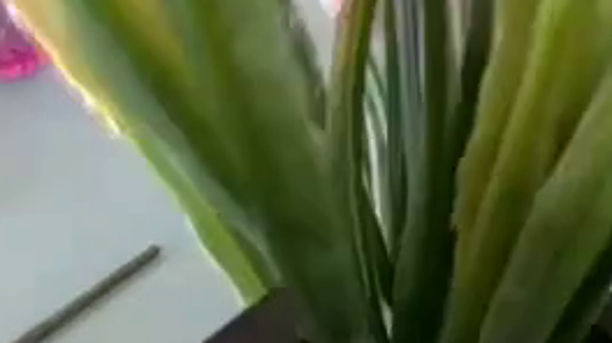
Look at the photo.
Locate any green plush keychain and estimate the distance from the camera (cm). I don't see the green plush keychain anywhere in the frame.
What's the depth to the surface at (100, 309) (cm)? About 33 cm from the camera.
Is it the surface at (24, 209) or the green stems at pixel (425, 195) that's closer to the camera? The green stems at pixel (425, 195) is in front.
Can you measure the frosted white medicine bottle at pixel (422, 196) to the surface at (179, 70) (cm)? There isn't a frosted white medicine bottle in this view.
